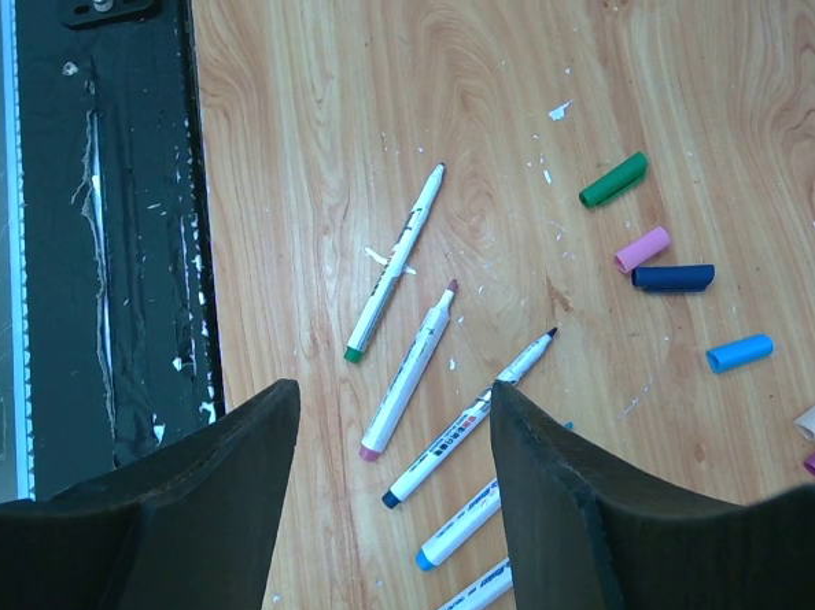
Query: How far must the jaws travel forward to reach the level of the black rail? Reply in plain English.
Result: I'd say 177 millimeters.
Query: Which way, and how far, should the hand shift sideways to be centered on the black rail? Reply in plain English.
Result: Best guess: 192 millimeters left.
